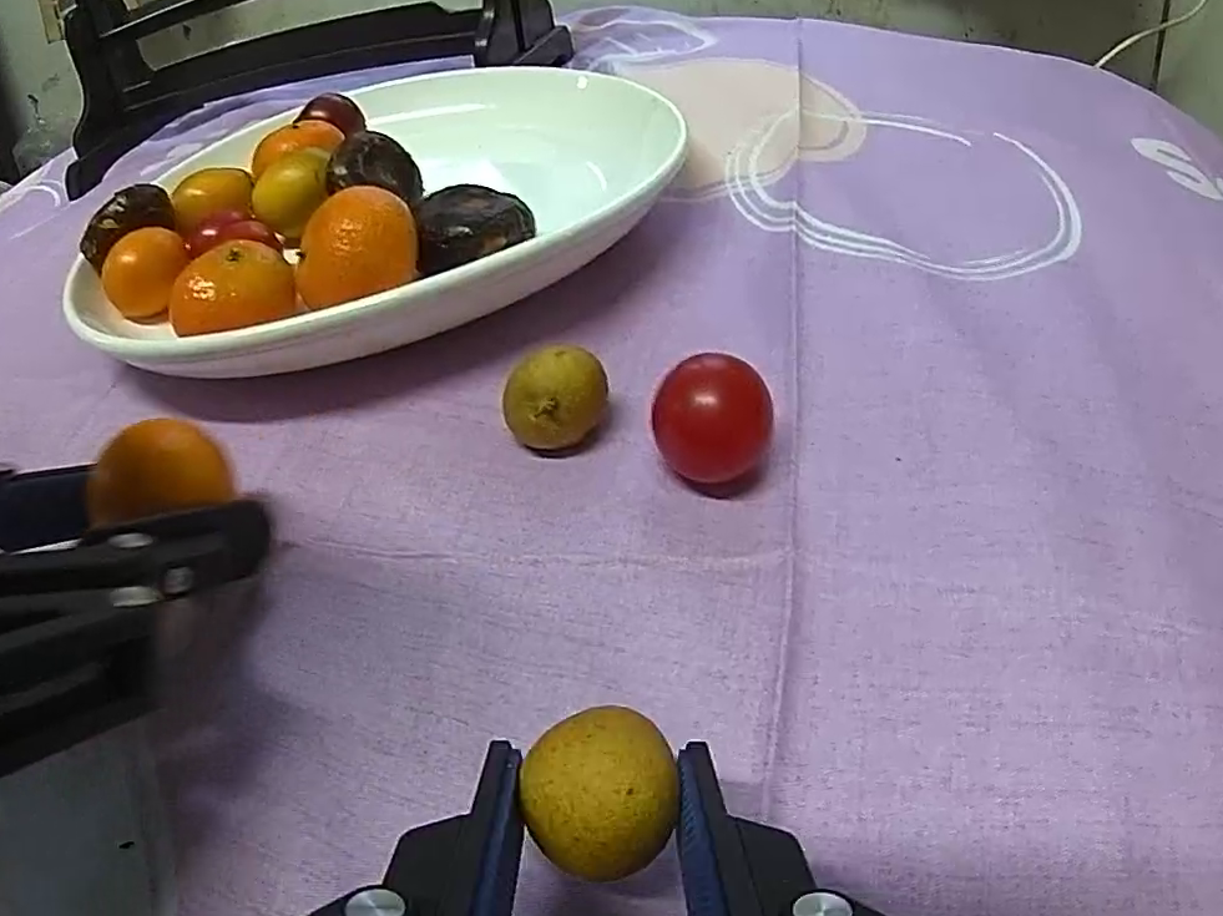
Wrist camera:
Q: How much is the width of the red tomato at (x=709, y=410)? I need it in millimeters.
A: 28 millimeters wide.
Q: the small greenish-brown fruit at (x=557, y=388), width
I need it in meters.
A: Around 0.027 meters, I'd say.
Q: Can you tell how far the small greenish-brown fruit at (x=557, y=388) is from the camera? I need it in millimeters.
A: It's 184 millimeters away.
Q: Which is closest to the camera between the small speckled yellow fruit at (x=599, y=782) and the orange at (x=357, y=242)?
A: The small speckled yellow fruit, it seems.
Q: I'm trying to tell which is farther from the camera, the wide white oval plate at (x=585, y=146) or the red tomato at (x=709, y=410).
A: The wide white oval plate is more distant.
